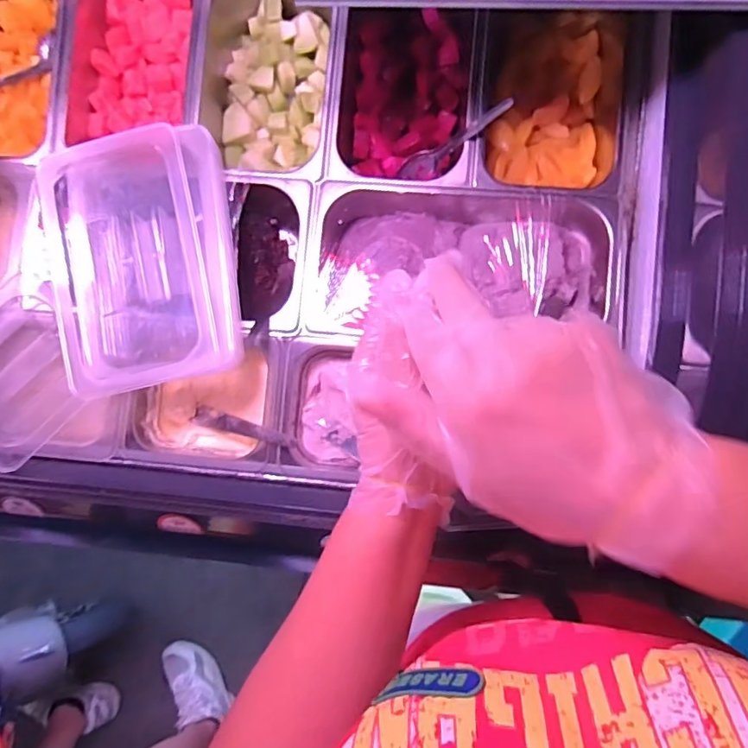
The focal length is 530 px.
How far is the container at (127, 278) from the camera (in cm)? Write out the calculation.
Edges: (123, 131), (159, 384)
Real span across the line of sight: about 27.8 cm
Span in the image = sqrt((159 - 123)^2 + (384 - 131)^2) = 256 px
Distance from the camera = focal length * real span / span in the image = 530 * 27.8 / 256 = 57.6 cm
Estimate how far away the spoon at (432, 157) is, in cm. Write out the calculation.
Edges: (398, 176), (513, 105)
Real span across the line of sight: about 15.1 cm
Span in the image = sqrt((513 - 398)^2 + (176 - 105)^2) = 135 px
Distance from the camera = focal length * real span / span in the image = 530 * 15.1 / 135 = 59.3 cm
